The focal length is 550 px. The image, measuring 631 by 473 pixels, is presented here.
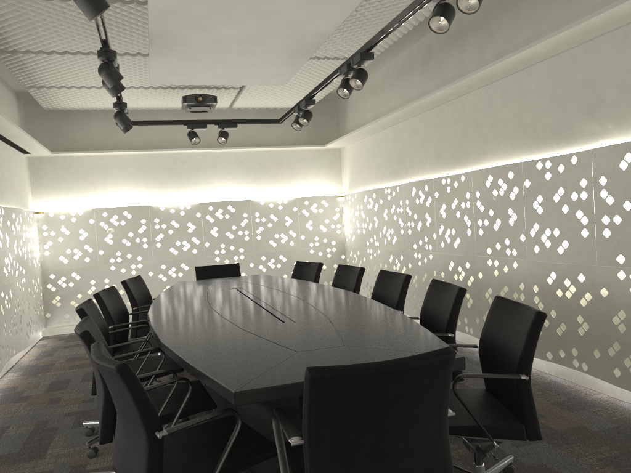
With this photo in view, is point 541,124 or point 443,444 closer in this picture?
point 443,444

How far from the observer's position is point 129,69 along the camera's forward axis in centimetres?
463

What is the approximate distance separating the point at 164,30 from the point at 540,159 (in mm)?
2370

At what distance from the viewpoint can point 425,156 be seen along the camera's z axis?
499 centimetres

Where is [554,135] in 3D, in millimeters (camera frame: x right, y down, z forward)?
(1487, -631, 3402)

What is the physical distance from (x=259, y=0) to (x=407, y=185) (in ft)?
9.73

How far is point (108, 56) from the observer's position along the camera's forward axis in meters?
2.80

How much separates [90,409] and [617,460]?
117 inches

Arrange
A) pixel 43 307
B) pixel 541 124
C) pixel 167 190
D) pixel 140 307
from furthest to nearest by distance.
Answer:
pixel 167 190, pixel 43 307, pixel 140 307, pixel 541 124

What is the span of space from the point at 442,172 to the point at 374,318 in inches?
102

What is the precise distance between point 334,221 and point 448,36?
120 inches

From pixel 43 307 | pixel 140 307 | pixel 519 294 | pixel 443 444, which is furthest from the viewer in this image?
pixel 43 307

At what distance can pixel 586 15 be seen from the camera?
3.09 m

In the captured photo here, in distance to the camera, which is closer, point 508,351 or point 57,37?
point 508,351

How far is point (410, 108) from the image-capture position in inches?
185

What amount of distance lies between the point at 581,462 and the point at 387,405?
144cm

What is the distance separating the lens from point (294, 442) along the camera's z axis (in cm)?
142

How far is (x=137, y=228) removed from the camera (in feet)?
20.7

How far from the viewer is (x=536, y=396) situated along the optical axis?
3198 mm

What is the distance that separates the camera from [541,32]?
3.44 metres

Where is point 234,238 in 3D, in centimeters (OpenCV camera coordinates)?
(-99, 2, 665)

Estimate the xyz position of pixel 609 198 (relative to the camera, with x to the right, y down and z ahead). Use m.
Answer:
(1.63, -0.21, 3.03)

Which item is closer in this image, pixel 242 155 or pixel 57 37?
pixel 57 37
